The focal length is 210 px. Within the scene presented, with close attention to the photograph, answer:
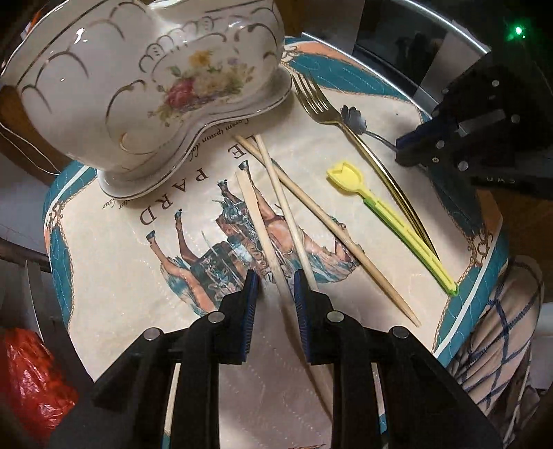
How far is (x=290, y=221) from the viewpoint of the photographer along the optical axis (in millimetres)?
137

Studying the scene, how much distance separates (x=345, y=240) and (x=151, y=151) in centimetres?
13.6

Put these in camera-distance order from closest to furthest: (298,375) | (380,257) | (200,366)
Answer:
1. (200,366)
2. (298,375)
3. (380,257)

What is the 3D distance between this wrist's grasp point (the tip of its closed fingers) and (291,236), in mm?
31

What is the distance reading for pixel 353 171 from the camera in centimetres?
14.5

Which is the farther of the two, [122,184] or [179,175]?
[179,175]

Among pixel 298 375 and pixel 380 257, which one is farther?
pixel 380 257

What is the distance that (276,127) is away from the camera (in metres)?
0.161

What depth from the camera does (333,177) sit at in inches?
5.48

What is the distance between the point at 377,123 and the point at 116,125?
0.642ft

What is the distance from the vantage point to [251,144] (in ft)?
0.515

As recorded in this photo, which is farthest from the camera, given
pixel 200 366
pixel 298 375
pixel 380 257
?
pixel 380 257

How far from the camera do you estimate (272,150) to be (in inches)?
6.10

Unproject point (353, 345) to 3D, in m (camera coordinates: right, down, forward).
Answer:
(0.027, 0.041, 0.061)

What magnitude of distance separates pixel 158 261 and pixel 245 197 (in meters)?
0.076

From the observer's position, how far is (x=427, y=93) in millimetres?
298

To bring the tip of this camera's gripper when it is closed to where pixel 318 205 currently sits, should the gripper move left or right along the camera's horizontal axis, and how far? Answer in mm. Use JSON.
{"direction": "right", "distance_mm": 30}

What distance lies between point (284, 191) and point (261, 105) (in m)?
0.069

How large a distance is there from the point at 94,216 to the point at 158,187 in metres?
0.073

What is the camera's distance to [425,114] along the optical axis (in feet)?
0.557

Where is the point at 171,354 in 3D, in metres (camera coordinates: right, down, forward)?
(-0.040, 0.049, 0.064)

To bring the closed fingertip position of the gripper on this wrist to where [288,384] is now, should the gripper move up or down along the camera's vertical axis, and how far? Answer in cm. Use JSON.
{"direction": "down", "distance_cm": 6.3}

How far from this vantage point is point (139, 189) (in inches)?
4.92

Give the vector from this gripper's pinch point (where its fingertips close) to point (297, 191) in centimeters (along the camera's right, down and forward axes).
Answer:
(1.6, -5.9, 1.3)

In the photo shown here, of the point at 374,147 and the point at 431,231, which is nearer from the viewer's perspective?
the point at 431,231

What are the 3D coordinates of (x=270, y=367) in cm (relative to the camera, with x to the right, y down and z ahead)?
(-0.2, 8.6, 11.0)

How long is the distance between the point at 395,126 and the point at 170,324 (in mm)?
243
